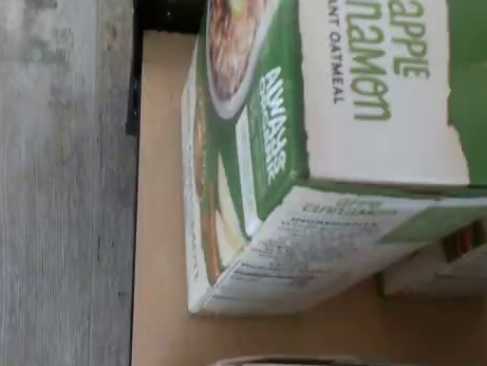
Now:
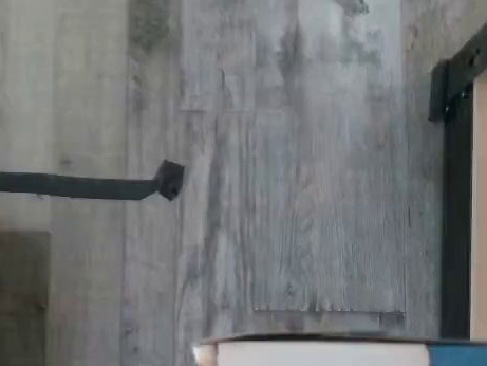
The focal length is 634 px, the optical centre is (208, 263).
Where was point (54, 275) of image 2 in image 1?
out of view
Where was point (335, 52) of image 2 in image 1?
[12, 49]
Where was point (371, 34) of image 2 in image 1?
[58, 32]
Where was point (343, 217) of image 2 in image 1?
[11, 249]
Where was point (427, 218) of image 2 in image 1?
[122, 251]
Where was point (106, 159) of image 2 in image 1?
out of view
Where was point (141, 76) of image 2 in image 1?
out of view
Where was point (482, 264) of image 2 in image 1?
[145, 293]
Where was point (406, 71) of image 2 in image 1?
[100, 75]
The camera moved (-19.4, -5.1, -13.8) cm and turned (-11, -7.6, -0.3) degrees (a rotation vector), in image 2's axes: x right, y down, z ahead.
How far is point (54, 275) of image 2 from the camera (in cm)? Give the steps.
Same point in image 1: out of view, so can't triangulate
Estimated depth ≈ 57.0 cm
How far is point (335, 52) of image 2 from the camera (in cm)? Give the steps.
Same point in image 1: (12, 49)
Lens distortion: small
With the camera's turn undone = (12, 49) rotated by (11, 7.6, 0.3) degrees = (90, -89)
Parallax in x = 90 − 335 = -245 px
Pixels from centre = 90 − 208 = -118 px
Depth = (focal length × move right − pixels from centre × move ahead) ÷ parallax = (634 × (-19.4) − (-118) × (-13.8)) ÷ (-245) = (-12299.6 − 1628.4) ÷ (-245) = -13928 ÷ (-245) = 56.8 cm
